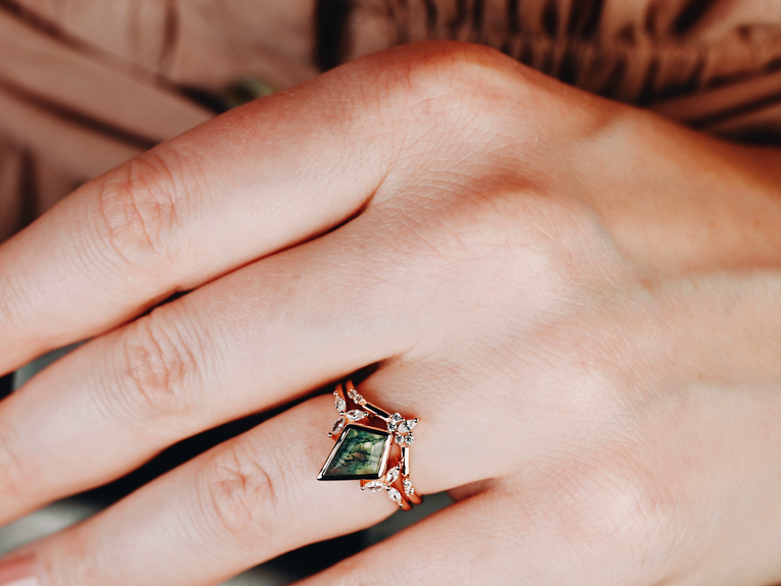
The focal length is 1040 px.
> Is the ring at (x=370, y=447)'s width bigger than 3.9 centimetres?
No.
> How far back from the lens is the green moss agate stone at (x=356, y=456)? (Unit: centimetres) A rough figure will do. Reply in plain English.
From the viewpoint of this photo, the green moss agate stone at (x=356, y=456) is 14 centimetres away.
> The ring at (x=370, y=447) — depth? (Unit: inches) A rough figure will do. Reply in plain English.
The estimated depth of the ring at (x=370, y=447) from the camera is 5 inches.
